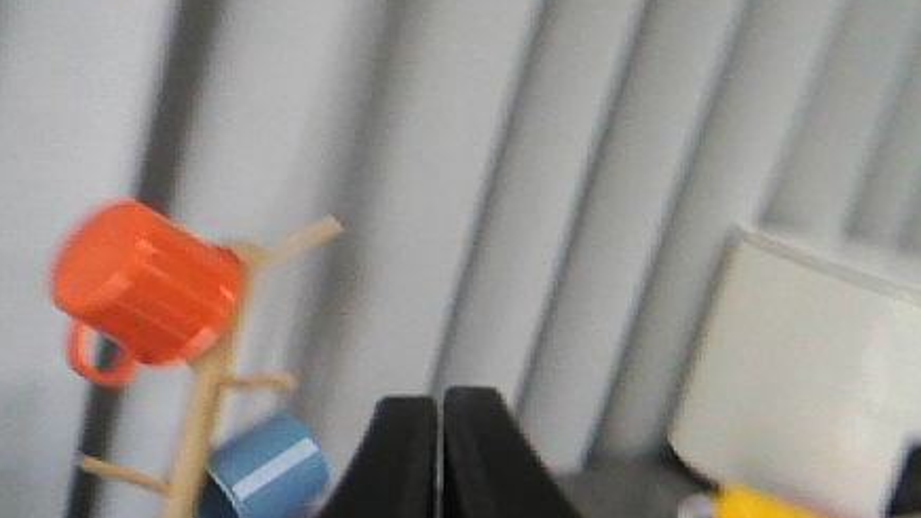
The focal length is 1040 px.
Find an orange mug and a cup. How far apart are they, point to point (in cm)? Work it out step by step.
Orange mug: at (140, 280), depth ≈ 49.1 cm
Cup: at (267, 474), depth ≈ 59.2 cm
Offset across the image ≈ 12.4 cm
Depth offset = 59.2 − 49.1 = 10.1 cm
Straight-line distance = √(offset across the image² + depth offset²) = √(12.4² + 10.1²) = 16.0 cm
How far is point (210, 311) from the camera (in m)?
0.501
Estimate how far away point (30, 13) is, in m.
0.573
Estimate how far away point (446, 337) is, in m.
0.807
